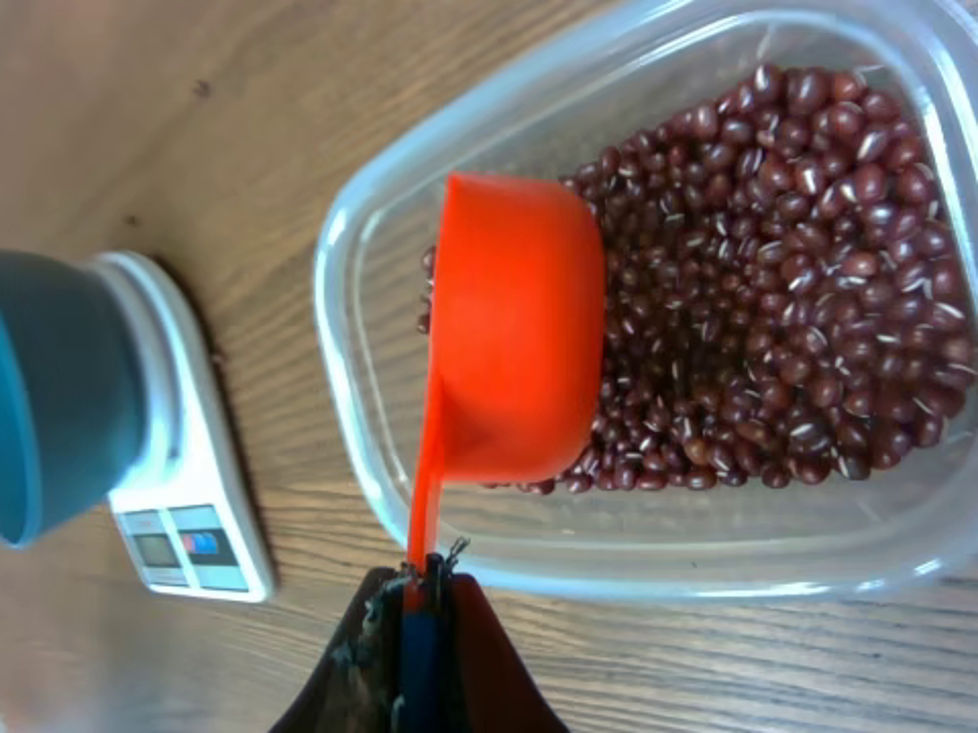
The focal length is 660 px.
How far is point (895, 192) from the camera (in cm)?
13.0
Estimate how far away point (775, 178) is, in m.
0.14
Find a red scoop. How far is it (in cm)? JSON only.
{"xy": [514, 367], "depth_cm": 10.9}
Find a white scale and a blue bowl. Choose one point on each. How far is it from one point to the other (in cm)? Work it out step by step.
White scale: at (180, 499), depth ≈ 39.1 cm
Blue bowl: at (29, 339), depth ≈ 30.3 cm
Offset across the image ≈ 9.9 cm
Depth offset = 39.1 - 30.3 = 8.8 cm
Distance = sqrt(offset across the image^2 + depth offset^2) = sqrt(9.9^2 + 8.8^2) = 13.2 cm
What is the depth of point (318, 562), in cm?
34.7
